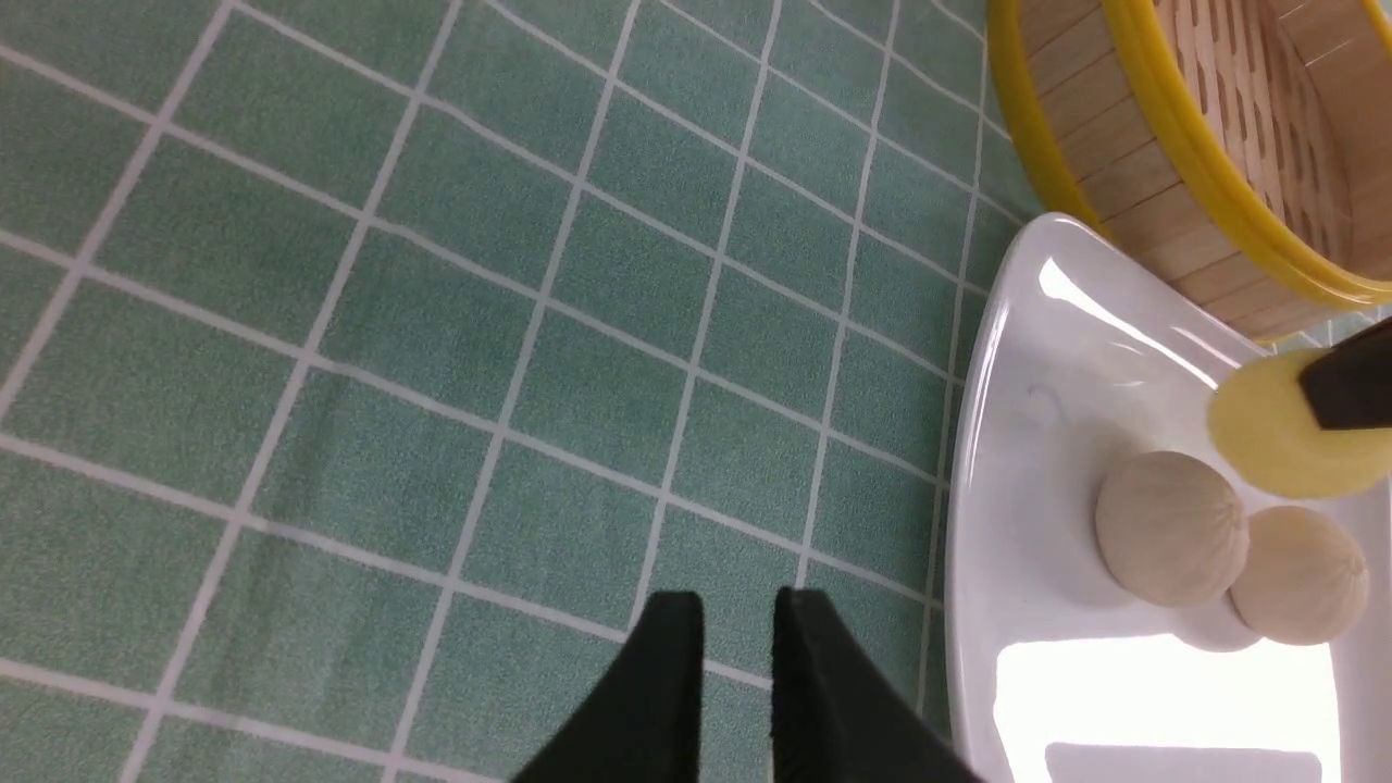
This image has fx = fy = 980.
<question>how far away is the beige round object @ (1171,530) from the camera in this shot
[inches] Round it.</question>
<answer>Roughly 13 in</answer>
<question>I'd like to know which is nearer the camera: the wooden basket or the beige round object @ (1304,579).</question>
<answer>The beige round object</answer>
